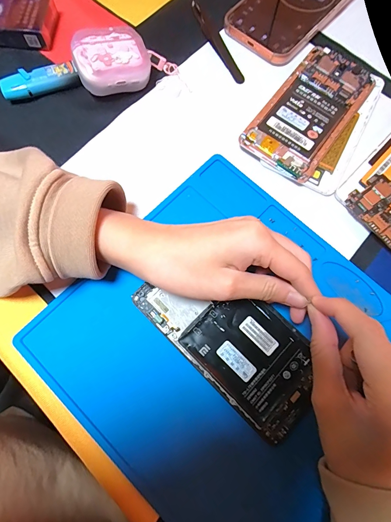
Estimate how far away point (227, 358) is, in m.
0.22
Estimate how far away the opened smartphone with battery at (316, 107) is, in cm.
28.0
